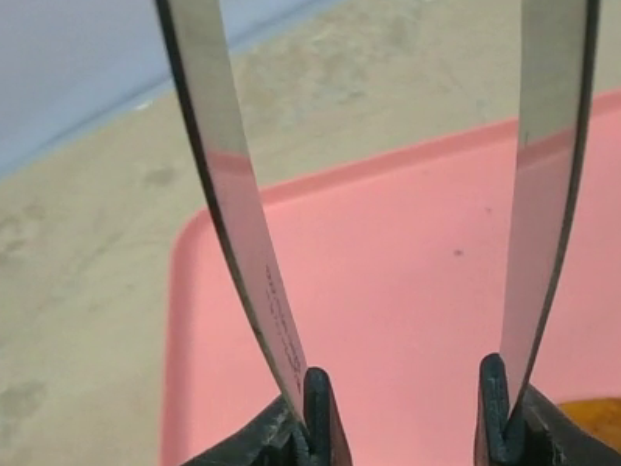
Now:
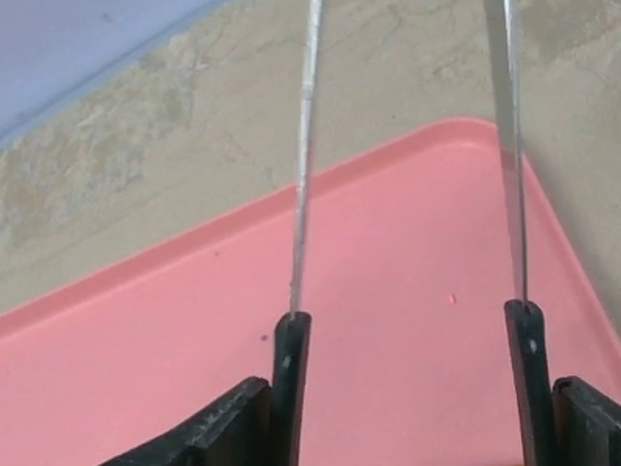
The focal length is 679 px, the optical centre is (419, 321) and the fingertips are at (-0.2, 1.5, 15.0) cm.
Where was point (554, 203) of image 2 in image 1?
out of view
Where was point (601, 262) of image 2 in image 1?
out of view
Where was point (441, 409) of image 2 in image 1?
[610, 340]
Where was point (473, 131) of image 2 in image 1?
out of view
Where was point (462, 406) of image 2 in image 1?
out of view
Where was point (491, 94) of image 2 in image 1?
out of view
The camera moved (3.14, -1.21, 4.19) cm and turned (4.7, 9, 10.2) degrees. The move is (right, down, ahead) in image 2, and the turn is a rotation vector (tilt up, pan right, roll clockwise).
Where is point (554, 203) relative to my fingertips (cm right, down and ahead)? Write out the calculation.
Same point in image 1: out of view, so can't triangulate
Estimated depth ≈ 29.8 cm
Right of the camera = (x − centre x) × depth ÷ focal length = (554 − 419) × 29.8 ÷ 679 = 5.9 cm
Down from the camera = (y − centre y) × depth ÷ focal length = (203 − 321) × 29.8 ÷ 679 = -5.2 cm
Offset = (right, down, depth) − fingertips = (5.9, -5.2, 29.8) − (-0.2, 1.5, 15.0) = (6.1, -6.7, 14.8) cm
Would closing now pinch that exact spot? no
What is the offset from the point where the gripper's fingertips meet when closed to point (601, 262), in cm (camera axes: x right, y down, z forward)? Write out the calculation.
Same point in image 1: out of view, so can't triangulate
Estimated depth ≈ 28.3 cm
Right of the camera = (x − centre x) × depth ÷ focal length = (601 − 419) × 28.3 ÷ 679 = 7.6 cm
Down from the camera = (y − centre y) × depth ÷ focal length = (262 − 321) × 28.3 ÷ 679 = -2.5 cm
Offset = (right, down, depth) − fingertips = (7.6, -2.5, 28.3) − (-0.2, 1.5, 15.0) = (7.8, -4.0, 13.3) cm
Would closing now pinch that exact spot? no
